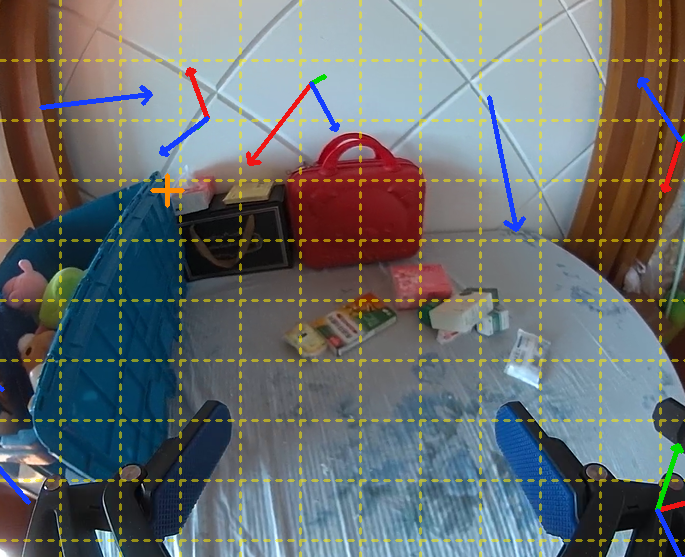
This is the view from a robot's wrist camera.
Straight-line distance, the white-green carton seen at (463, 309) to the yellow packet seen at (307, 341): 0.288 meters.
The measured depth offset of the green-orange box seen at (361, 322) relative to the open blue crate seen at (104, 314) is 0.323 meters.
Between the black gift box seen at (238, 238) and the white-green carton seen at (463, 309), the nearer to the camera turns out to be the white-green carton.
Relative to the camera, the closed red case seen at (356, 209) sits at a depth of 0.661 meters.
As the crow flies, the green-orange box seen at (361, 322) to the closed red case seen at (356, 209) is 0.233 meters.
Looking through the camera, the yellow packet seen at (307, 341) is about 0.573 meters away.
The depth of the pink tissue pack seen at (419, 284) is 0.637 meters.
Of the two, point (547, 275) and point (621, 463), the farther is point (547, 275).
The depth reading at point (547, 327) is 0.588 meters.
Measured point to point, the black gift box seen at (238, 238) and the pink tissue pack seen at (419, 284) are 0.416 meters apart.
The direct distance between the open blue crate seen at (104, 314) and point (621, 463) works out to 0.791 meters.
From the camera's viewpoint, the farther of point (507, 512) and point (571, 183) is point (571, 183).
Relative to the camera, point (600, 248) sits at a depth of 0.856 meters.
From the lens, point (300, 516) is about 0.345 meters away.
